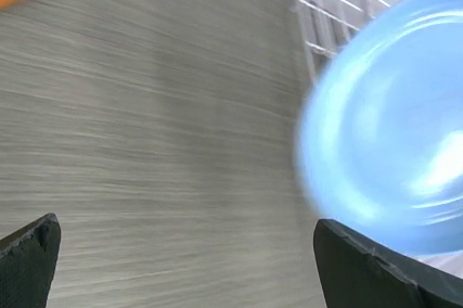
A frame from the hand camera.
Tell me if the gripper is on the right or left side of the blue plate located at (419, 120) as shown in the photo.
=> Left
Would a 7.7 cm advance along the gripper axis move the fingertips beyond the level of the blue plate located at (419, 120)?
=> No
